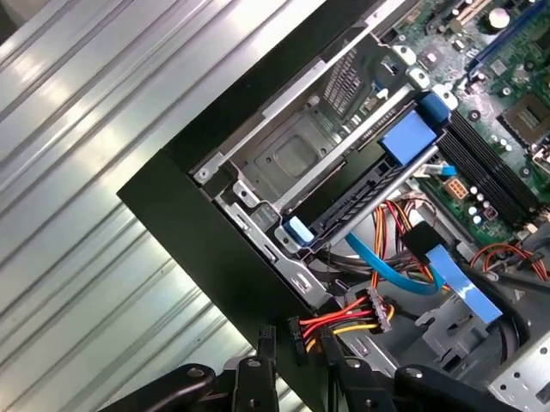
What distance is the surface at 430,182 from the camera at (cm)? 33.4 cm from the camera.
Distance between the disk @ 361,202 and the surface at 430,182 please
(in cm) The distance is about 16.8 cm.
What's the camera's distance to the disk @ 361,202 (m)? Around 0.202 m.
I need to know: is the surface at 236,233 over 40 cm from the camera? No.
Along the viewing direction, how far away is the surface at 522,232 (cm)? Somewhere near 32.9 cm.
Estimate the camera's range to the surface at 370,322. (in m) Roughly 0.177 m.
